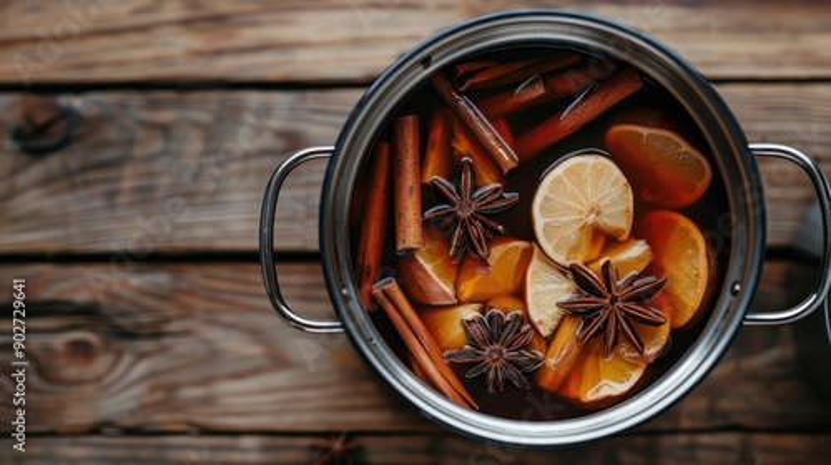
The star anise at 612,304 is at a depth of 617mm.
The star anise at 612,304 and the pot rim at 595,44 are 122mm apart.
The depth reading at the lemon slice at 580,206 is 620mm.
